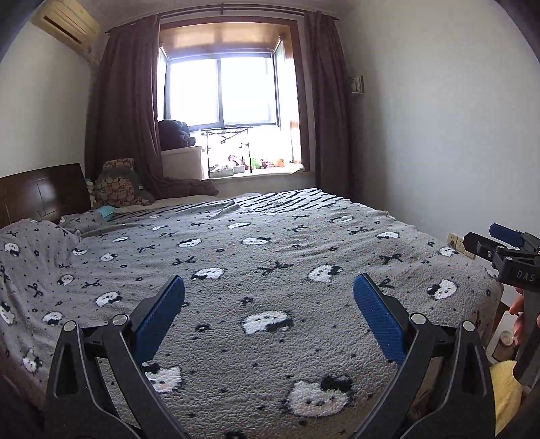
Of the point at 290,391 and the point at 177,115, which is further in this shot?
the point at 177,115

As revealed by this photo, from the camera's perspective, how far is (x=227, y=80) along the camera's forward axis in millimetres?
2195

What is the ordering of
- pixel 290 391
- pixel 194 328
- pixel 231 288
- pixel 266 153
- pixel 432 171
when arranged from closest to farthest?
pixel 290 391 < pixel 194 328 < pixel 231 288 < pixel 432 171 < pixel 266 153

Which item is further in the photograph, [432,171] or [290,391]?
[432,171]

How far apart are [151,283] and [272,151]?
7.680 feet

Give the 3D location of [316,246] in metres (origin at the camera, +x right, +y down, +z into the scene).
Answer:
(0.153, 0.097, 0.673)

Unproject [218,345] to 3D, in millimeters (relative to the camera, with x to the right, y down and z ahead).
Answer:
(-92, 226, 307)

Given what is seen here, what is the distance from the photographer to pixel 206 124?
7.453 feet

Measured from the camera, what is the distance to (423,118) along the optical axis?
1.089 metres

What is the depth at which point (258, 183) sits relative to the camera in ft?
6.179

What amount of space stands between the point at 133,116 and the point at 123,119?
0.118 m

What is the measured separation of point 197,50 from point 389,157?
2.567 metres

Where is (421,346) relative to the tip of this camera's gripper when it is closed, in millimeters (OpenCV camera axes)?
(55, 12, -81)

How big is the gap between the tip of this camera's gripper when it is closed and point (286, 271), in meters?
0.429

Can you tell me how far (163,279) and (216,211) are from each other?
2.222ft

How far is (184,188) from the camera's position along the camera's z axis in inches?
64.93

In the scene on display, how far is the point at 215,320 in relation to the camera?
1.229 feet

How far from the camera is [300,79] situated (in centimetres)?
173.2

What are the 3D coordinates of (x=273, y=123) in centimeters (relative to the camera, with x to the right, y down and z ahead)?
(4.2, -120.9, 248.4)

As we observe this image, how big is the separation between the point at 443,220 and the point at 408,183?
1.423 feet

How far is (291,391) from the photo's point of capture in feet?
0.711

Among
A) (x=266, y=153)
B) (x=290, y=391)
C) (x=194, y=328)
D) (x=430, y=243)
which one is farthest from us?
(x=266, y=153)

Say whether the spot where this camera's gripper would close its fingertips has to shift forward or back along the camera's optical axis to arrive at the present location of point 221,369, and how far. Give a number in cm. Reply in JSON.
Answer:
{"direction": "forward", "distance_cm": 12.9}

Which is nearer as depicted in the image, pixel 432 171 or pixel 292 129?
pixel 432 171

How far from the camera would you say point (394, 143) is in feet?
4.741

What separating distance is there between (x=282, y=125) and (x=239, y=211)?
1.722 metres

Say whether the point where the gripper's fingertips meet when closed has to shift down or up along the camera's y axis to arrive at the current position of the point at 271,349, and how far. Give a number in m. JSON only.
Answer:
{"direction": "down", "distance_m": 0.190}
